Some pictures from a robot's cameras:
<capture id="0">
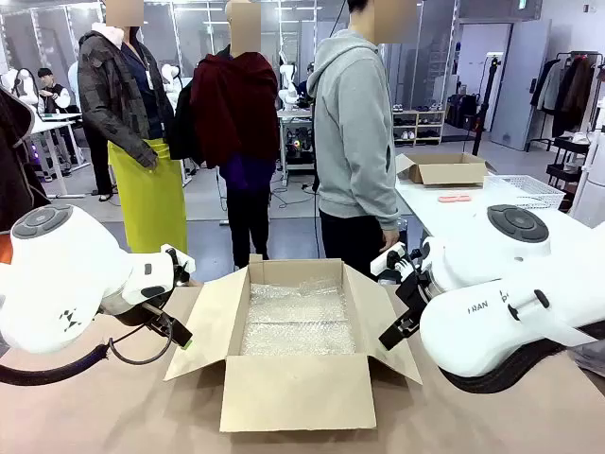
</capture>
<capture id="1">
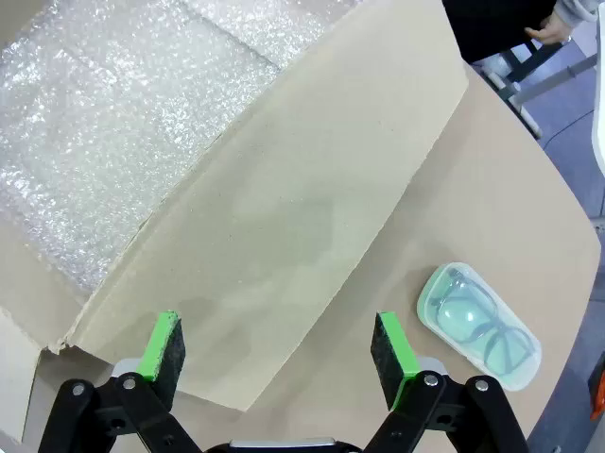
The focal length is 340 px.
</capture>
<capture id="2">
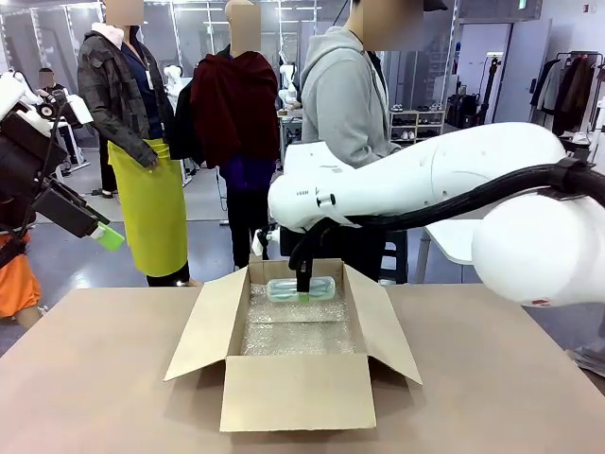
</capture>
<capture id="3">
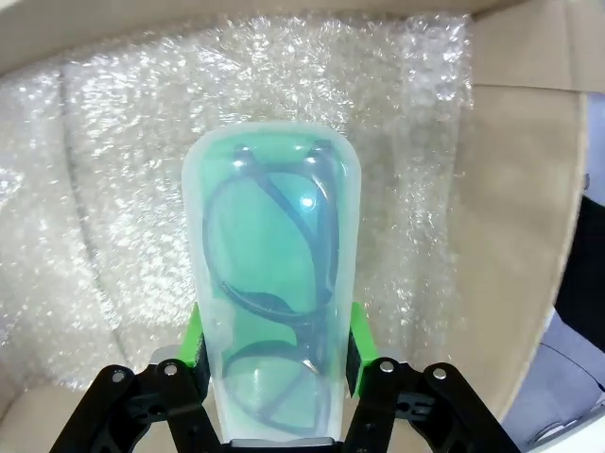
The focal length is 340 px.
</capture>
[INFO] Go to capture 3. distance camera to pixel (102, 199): 175 mm
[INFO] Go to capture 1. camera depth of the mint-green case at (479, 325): 260 mm
